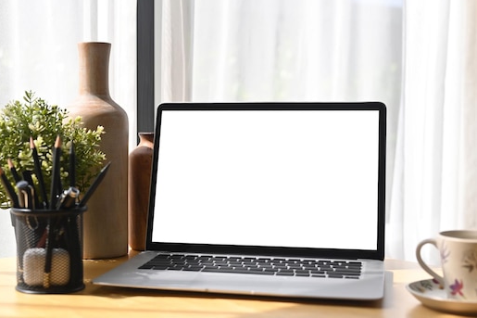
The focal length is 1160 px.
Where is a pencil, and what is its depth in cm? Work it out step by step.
Position in the image: (56, 173)
Endpoints: (54, 209), (58, 135)
Apparent span = √((58 - 54)² + (209 - 135)²) = 74 px
Physical span ≈ 8.5 cm
Depth = focal length × physical span / apparent span = 1160 × 8.5 / 74 = 133.2 cm
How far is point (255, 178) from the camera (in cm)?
151.7
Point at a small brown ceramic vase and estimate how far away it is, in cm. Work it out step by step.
Position in the image: (139, 190)
Endpoints: (135, 249), (144, 133)
Apparent span = √((144 - 135)² + (249 - 133)²) = 116 px
Physical span ≈ 16.2 cm
Depth = focal length × physical span / apparent span = 1160 × 16.2 / 116 = 162.0 cm
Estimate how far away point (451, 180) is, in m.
2.114
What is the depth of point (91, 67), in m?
1.565
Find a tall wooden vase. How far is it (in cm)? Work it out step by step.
Position in the image: (116, 150)
Endpoints: (95, 43), (110, 256)
Apparent span = √((110 - 95)² + (256 - 43)²) = 214 px
Physical span ≈ 28.6 cm
Depth = focal length × physical span / apparent span = 1160 × 28.6 / 214 = 155.0 cm
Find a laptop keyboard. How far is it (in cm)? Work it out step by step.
Position in the image: (256, 265)
Endpoints: (139, 267), (361, 269)
Apparent span = √((361 - 139)² + (269 - 267)²) = 222 px
Physical span ≈ 27.3 cm
Depth = focal length × physical span / apparent span = 1160 × 27.3 / 222 = 142.6 cm
